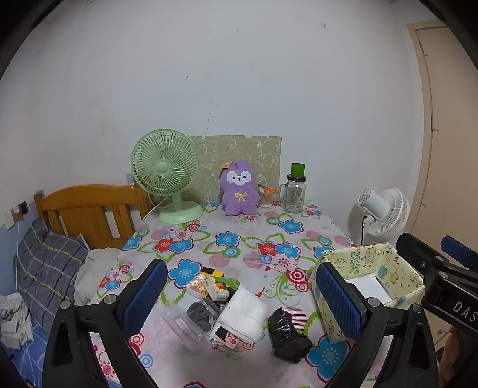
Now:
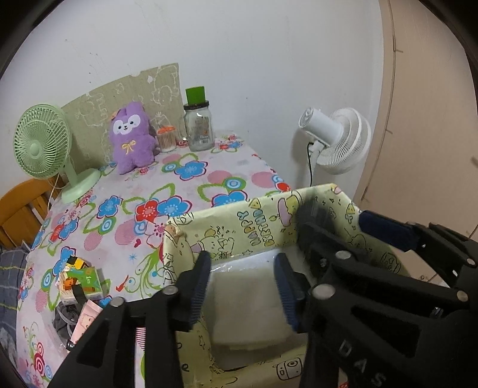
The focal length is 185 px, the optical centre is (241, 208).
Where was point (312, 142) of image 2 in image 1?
[366, 216]
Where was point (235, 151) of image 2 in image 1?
[318, 218]
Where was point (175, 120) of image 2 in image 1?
[271, 183]
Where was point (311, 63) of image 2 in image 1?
[371, 149]
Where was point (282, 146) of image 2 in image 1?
[342, 217]
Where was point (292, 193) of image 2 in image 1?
[372, 246]
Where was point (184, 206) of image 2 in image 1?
[296, 250]
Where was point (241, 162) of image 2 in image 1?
[325, 227]
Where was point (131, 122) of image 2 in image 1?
[244, 177]
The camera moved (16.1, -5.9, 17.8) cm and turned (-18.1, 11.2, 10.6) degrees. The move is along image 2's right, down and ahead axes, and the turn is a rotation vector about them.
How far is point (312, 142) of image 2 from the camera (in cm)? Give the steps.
In image 1: (366, 216)
Lens distortion: too large to triangulate
Depth by eye ≈ 62.9 cm
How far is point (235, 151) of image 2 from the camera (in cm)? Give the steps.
In image 1: (318, 218)
Lens distortion: too large to triangulate
Depth by eye ≈ 49.2 cm
